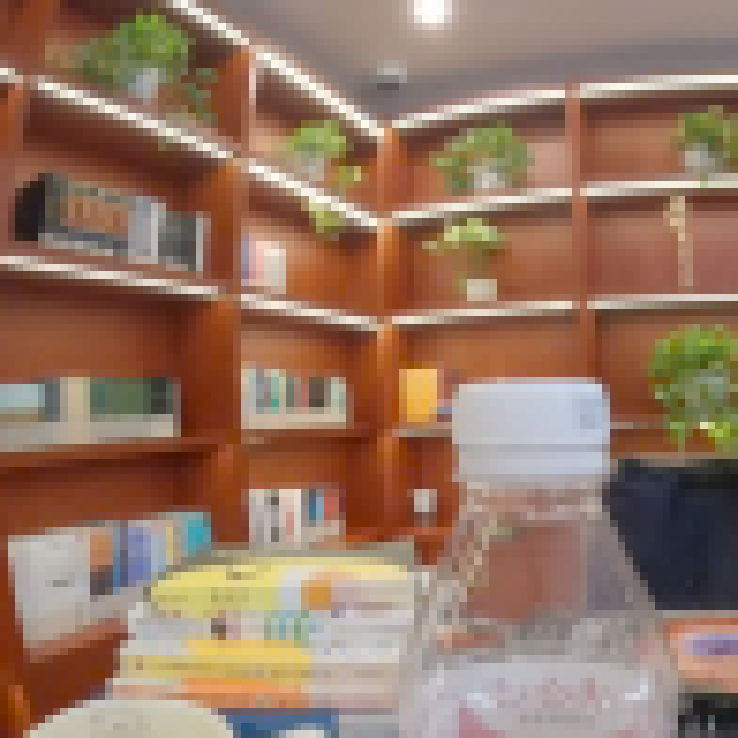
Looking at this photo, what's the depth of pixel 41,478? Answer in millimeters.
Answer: 1522 mm
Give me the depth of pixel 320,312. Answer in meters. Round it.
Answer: 2.31 m
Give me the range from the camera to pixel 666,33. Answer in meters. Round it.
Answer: 2.06 m
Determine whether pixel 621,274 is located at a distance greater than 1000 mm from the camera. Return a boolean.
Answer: true
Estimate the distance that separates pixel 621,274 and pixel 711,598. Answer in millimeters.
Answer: 1690 mm
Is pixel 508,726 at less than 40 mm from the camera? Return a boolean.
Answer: false
